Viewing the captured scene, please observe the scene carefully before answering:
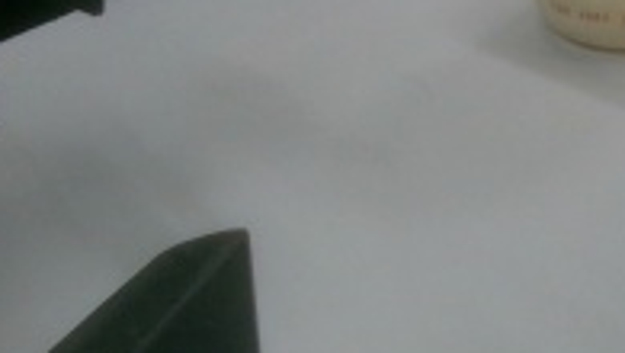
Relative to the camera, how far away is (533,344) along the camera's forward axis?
20.3cm

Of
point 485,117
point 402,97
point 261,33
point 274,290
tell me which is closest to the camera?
point 274,290

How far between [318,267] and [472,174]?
2.79 inches

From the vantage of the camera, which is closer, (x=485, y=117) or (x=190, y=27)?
(x=485, y=117)

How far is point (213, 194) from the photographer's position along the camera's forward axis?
31.3cm

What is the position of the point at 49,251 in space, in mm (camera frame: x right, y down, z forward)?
(-107, 32, 316)

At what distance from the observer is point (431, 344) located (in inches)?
8.51

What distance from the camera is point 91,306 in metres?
0.28

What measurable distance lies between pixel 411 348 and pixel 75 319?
0.13 m

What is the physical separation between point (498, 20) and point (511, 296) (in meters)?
0.18

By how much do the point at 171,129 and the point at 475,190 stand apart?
167mm

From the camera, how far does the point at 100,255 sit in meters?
0.30

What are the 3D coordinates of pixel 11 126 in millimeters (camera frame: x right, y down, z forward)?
(-157, -26, 413)

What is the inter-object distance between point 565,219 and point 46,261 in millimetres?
211

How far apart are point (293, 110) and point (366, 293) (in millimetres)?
129

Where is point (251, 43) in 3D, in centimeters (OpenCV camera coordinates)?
(-3.2, -7.4, 41.2)

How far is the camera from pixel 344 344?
0.23 m

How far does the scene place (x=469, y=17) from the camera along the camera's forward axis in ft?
1.21

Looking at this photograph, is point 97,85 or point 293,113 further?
point 97,85

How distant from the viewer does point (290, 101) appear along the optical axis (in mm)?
353

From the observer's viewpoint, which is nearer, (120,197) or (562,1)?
(562,1)

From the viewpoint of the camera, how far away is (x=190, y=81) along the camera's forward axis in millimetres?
396

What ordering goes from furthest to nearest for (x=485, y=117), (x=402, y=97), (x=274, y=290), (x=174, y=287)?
(x=402, y=97)
(x=485, y=117)
(x=274, y=290)
(x=174, y=287)
